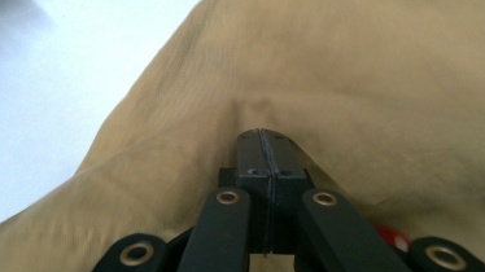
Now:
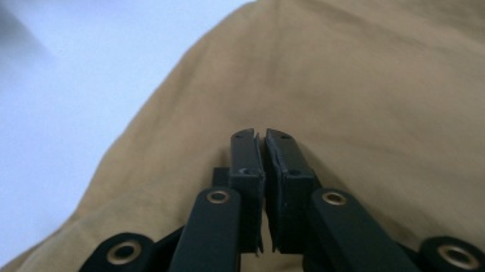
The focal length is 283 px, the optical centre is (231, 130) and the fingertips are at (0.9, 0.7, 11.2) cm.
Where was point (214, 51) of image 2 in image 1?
[224, 6]
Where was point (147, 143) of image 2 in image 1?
[150, 104]
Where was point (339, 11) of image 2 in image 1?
out of view
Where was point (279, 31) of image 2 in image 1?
out of view
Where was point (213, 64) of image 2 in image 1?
[223, 20]
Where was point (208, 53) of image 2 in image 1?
[217, 9]
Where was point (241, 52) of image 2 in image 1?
[254, 5]
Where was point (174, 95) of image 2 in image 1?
[180, 55]
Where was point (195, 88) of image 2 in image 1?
[203, 48]
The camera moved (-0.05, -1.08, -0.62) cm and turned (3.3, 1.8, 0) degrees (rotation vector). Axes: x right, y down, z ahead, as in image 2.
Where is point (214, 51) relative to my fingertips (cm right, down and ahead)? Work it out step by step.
Match in image 1: (224, 6)
Lens distortion: small
Corrected for the turn = (224, 6) rotated by (-3.3, -1.8, 0) degrees = (215, 25)
Shift in y = 25 - 51 = -26 px
Pixels from centre = 25 - 130 = -105 px
Depth = (focal length * move down - pixels from centre * move ahead) / shift = (283 * (-1.08) - (-105) * (-0.62)) / (-26) = (-305.64 - 65.1) / (-26) = -370.74 / (-26) = 14.3 cm
Right of the camera = (x - centre x) * depth / focal length = (214 - 231) * 14.3 / 283 = -0.9 cm
Down from the camera = (y - centre y) * depth / focal length = (51 - 130) * 14.3 / 283 = -4.0 cm
From the fingertips = (right, down, depth) - fingertips = (-0.9, -4.0, 14.3) - (0.9, 0.7, 11.2) = (-1.8, -4.7, 3.1) cm
Between the fingers? no
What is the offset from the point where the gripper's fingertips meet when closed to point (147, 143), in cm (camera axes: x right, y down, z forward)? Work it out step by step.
Match in image 1: (150, 104)
Lens distortion: small
Corrected for the turn = (150, 104) rotated by (-3.3, -1.8, 0) degrees = (141, 120)
Shift in y = 120 - 143 = -23 px
Pixels from centre = 120 - 130 = -10 px
Depth = (focal length * move down - pixels from centre * move ahead) / shift = (283 * (-1.08) - (-10) * (-0.62)) / (-23) = (-305.64 - 6.2) / (-23) = -311.84 / (-23) = 13.6 cm
Right of the camera = (x - centre x) * depth / focal length = (147 - 231) * 13.6 / 283 = -4.0 cm
Down from the camera = (y - centre y) * depth / focal length = (143 - 130) * 13.6 / 283 = 0.6 cm
From the fingertips = (right, down, depth) - fingertips = (-4.0, 0.6, 13.6) - (0.9, 0.7, 11.2) = (-4.9, -0.1, 2.4) cm
Between the fingers? no
